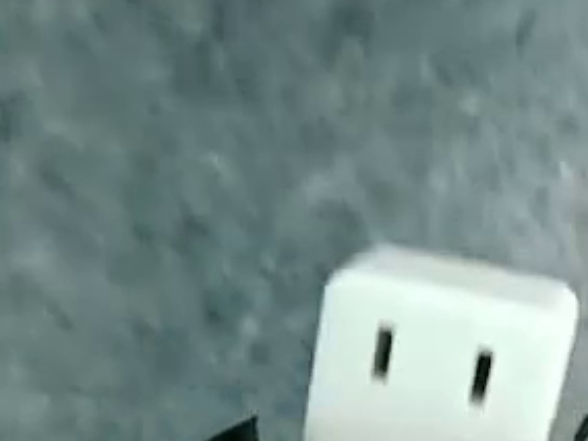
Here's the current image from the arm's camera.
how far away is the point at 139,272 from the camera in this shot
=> The point at 139,272 is at a depth of 13.1 cm.
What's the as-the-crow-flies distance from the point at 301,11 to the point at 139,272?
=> The vector from the point at 301,11 to the point at 139,272 has a length of 4.1 cm.
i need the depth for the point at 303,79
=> The point at 303,79 lies at roughly 12.2 cm from the camera.
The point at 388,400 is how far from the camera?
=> Measured from the camera, the point at 388,400 is 11.3 cm away.
